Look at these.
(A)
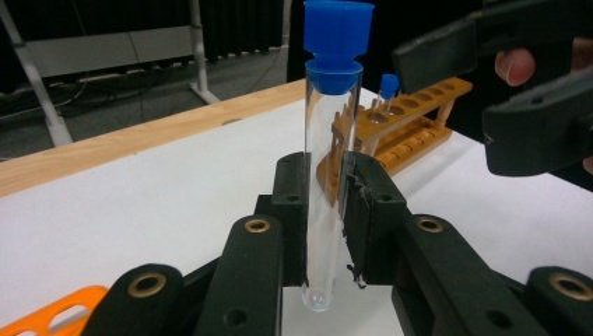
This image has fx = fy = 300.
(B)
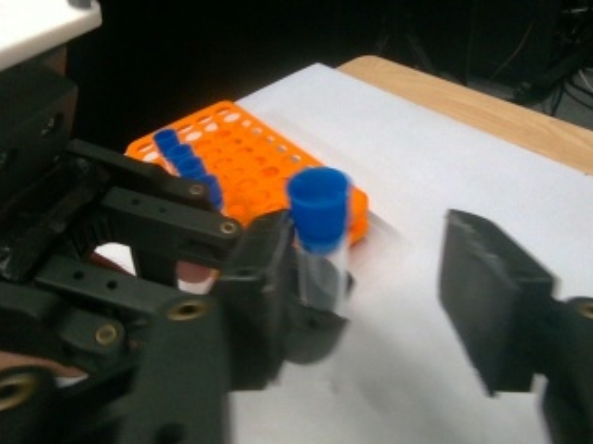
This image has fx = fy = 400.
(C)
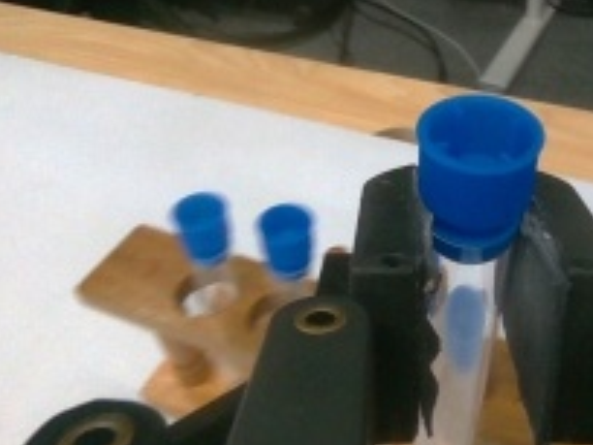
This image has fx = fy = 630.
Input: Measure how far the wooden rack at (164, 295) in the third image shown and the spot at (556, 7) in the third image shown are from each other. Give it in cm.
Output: The distance is about 178 centimeters.
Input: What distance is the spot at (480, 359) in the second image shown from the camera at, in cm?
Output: Roughly 8 centimeters.
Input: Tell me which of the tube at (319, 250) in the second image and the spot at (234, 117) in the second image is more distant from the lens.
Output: It's the spot at (234, 117) in the second image.
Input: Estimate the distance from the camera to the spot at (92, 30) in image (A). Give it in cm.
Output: It's roughly 157 centimeters from the lens.
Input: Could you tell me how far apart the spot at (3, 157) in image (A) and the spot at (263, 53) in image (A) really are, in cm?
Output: About 184 centimeters apart.
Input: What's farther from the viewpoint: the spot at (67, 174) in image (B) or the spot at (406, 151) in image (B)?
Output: That would be the spot at (406, 151) in image (B).
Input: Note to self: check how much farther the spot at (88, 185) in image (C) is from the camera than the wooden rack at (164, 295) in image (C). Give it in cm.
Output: 19 centimeters farther.
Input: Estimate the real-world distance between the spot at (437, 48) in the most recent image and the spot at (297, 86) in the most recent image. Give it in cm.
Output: roughly 127 centimeters
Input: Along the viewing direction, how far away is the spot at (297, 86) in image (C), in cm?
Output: Its depth is about 50 centimeters.
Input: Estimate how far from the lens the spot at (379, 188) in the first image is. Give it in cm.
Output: 8 centimeters.
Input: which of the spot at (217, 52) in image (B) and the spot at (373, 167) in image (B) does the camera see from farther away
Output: That would be the spot at (217, 52) in image (B).
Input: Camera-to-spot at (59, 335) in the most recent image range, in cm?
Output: Maybe 34 centimeters.
